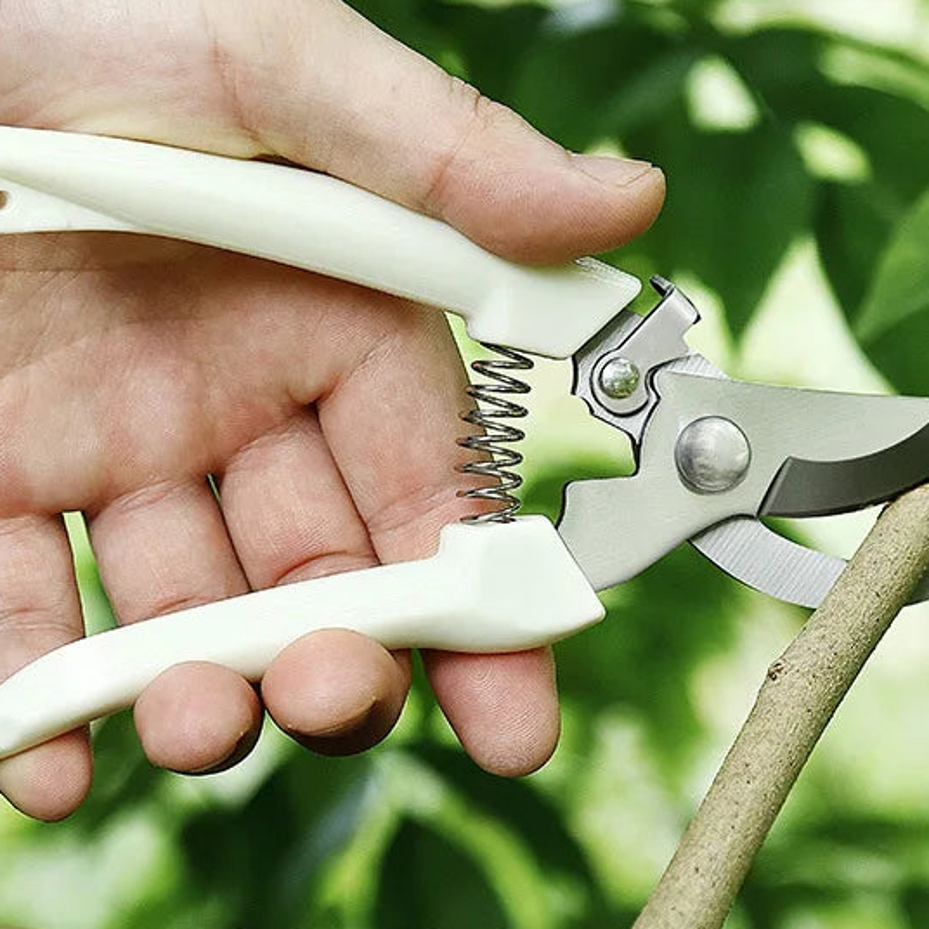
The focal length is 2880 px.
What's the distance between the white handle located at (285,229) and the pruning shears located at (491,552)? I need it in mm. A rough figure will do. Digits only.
63
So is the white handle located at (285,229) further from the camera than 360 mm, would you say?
Yep.
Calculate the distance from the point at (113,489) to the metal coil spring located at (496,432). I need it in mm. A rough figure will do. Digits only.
82
